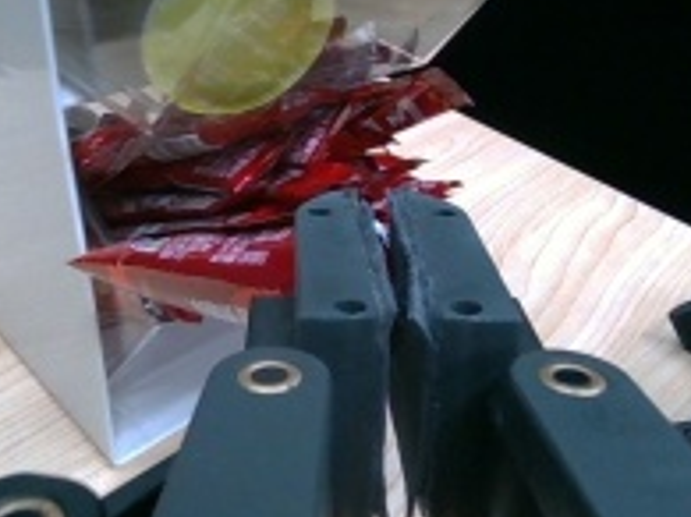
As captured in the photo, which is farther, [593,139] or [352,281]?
[593,139]

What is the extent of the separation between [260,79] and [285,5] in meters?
0.03

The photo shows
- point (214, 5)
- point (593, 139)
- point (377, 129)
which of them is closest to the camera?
point (214, 5)

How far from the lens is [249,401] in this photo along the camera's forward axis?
0.225ft

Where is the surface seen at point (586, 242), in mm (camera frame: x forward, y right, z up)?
(457, 139, 10)

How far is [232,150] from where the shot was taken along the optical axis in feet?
0.76

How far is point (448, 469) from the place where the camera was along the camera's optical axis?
0.09 meters

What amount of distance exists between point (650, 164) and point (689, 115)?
67 millimetres

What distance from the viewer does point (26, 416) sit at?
28.0 cm

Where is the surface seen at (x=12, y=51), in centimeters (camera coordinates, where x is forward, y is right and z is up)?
(21.8, -9.8, 6.1)

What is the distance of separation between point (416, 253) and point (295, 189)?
0.15 meters

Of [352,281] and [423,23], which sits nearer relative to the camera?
[352,281]

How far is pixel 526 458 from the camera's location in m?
0.07

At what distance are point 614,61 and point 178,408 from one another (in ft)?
2.25

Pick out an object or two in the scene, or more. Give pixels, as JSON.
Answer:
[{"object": "red sachet", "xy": [193, 260]}]

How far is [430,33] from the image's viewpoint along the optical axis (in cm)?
25.0

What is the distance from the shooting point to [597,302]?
40.9cm

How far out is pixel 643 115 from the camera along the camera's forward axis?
0.82m
